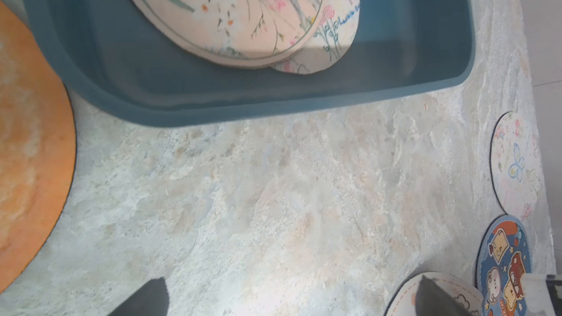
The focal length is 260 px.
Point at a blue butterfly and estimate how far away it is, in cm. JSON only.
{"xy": [515, 171], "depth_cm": 44.9}
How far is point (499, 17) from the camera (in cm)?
45.6
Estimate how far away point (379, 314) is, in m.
0.283
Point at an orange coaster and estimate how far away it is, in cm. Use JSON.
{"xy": [1, 129], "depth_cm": 14.6}
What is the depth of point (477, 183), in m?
0.391
